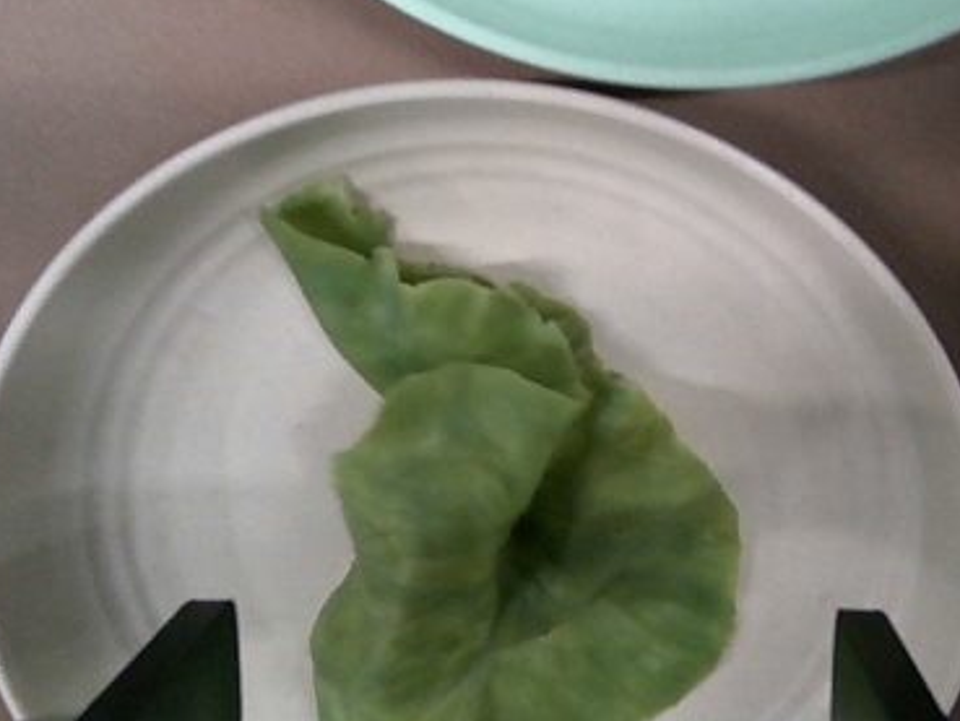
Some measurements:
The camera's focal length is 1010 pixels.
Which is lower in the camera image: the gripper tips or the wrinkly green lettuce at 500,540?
The gripper tips

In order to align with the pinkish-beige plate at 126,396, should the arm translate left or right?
left

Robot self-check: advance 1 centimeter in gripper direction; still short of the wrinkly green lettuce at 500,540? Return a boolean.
True

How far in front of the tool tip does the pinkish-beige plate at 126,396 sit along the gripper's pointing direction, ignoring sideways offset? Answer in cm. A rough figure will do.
4

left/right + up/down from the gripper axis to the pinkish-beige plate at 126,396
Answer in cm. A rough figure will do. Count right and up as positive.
[-8, 4]

